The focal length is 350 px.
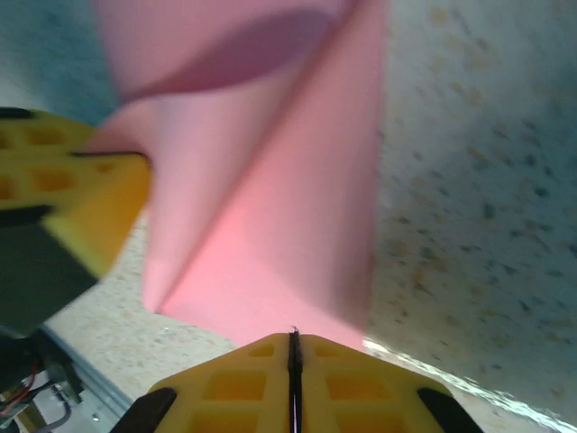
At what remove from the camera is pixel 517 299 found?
2.73 inches

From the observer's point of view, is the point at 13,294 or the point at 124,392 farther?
the point at 124,392

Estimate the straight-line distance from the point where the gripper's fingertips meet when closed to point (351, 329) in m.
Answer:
0.018

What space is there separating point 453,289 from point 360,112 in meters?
0.043

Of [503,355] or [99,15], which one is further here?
[99,15]

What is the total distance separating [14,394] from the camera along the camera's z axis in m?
0.389

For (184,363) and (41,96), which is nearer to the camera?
(41,96)

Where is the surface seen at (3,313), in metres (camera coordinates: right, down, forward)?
(-0.083, 0.027, 0.101)

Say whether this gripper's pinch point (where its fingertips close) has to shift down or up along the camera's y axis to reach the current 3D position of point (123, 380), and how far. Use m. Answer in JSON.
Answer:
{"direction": "down", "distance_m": 0.087}

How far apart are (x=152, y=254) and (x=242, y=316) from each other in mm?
40

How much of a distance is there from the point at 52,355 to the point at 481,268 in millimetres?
423

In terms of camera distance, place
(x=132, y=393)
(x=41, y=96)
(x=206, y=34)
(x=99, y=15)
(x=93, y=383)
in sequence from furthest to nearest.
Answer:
(x=93, y=383) → (x=132, y=393) → (x=41, y=96) → (x=99, y=15) → (x=206, y=34)

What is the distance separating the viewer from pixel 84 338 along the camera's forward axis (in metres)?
0.287

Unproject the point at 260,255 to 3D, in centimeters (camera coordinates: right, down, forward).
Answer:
(-0.9, 1.1, 11.1)

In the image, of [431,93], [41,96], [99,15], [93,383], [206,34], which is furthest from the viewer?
[93,383]

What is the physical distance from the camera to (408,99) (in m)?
0.066

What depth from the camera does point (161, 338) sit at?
7.36 inches

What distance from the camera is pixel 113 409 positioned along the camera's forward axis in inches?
12.76

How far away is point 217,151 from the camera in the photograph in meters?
0.098

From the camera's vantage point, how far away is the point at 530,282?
2.62 inches

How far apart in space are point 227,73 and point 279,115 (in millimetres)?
18

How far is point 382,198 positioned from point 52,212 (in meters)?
0.082

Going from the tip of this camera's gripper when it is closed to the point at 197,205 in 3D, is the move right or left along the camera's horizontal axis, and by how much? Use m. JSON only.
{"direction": "left", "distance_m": 0.030}

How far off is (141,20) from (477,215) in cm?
10.2

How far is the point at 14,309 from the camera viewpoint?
0.336ft

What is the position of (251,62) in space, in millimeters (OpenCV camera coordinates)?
(-9, -38, 84)

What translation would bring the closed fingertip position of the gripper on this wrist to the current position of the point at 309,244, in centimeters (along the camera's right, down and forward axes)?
(0.4, -2.8, 0.3)
